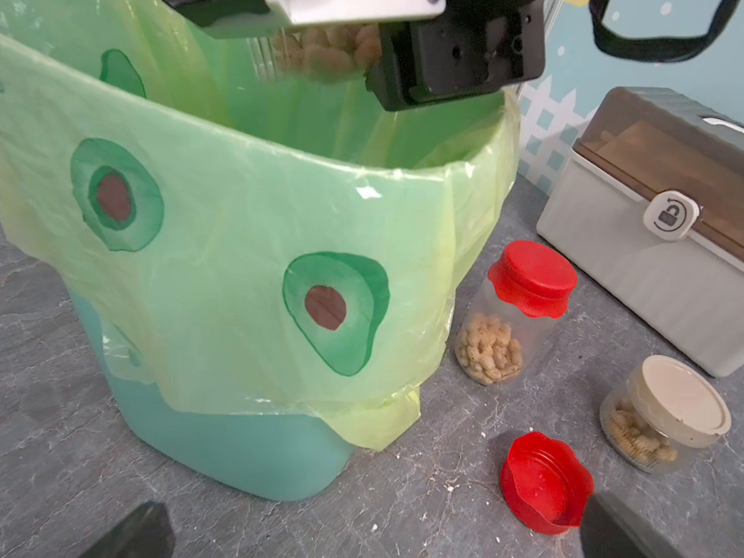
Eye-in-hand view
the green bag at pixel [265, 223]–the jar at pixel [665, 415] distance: 38 centimetres
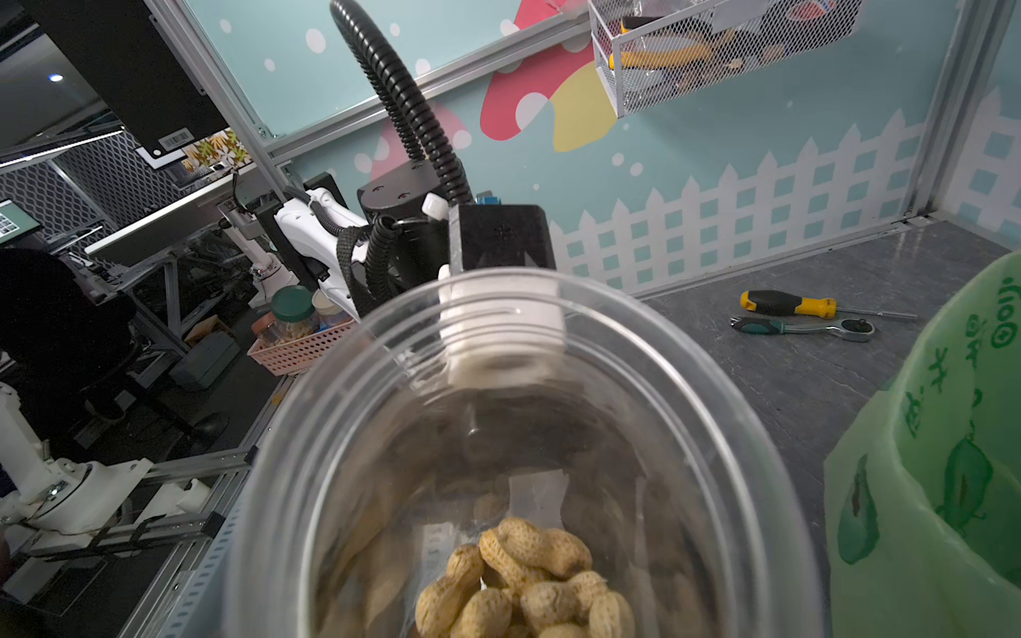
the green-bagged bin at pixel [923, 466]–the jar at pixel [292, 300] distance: 85 centimetres
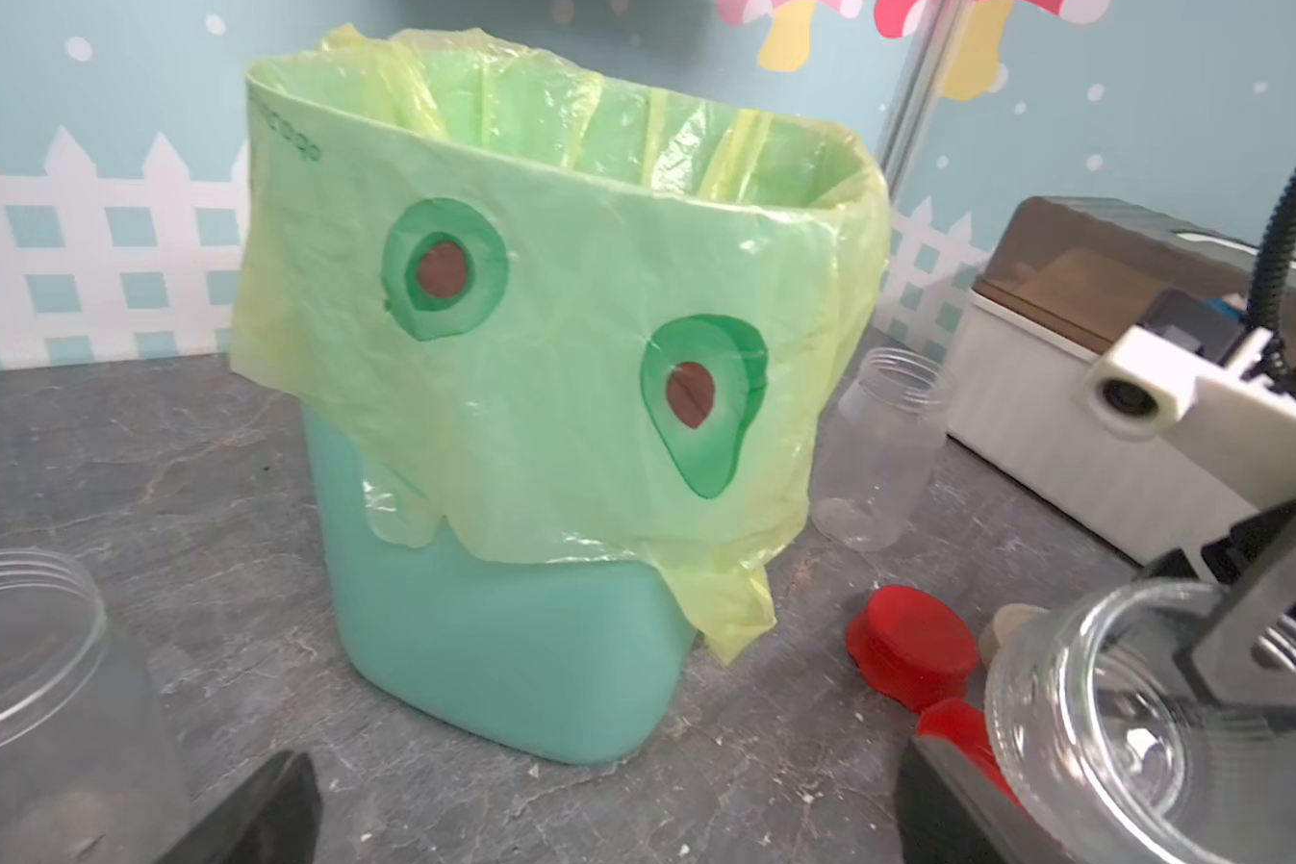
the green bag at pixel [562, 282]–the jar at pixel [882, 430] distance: 33 centimetres
